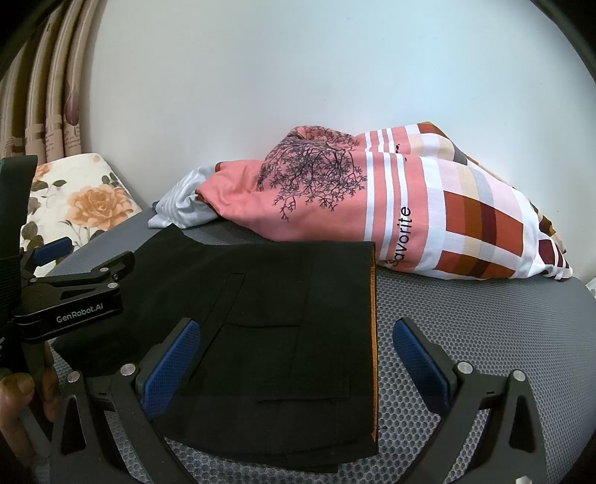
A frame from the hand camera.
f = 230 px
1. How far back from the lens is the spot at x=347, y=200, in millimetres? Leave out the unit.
260
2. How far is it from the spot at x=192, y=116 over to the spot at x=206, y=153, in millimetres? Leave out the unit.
114
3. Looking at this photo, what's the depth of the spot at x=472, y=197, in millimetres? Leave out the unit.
222
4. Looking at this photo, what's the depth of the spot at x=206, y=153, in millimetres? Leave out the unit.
535
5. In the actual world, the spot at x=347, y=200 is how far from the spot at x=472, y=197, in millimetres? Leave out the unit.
166
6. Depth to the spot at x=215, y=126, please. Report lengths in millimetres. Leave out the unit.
487
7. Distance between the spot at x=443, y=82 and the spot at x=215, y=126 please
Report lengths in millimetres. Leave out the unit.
550
